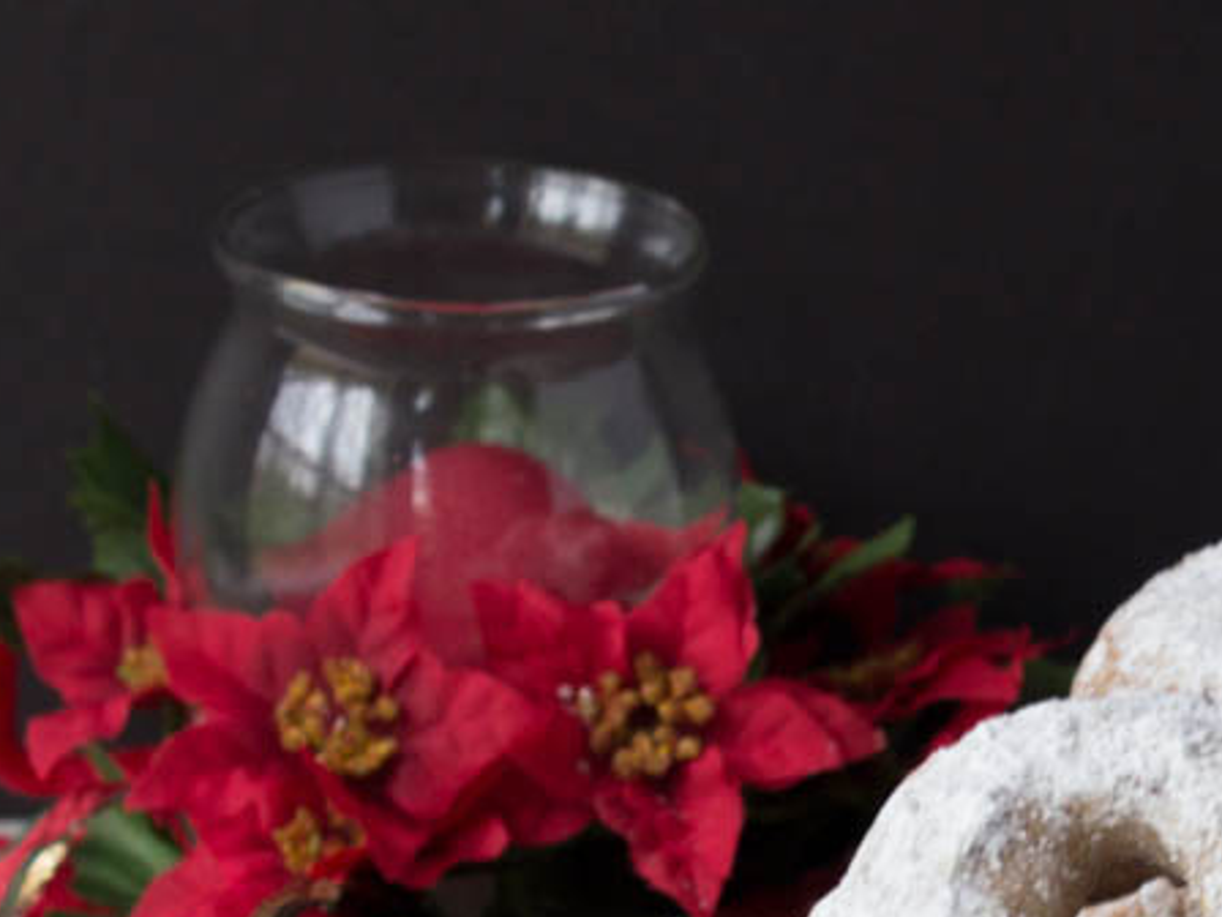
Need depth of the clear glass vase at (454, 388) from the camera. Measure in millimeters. approximately 674 millimeters
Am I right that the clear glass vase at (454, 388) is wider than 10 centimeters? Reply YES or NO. NO
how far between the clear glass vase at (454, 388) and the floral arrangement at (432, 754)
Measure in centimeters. approximately 5.8 centimeters
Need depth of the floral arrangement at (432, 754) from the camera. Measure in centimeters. approximately 64.9 centimeters
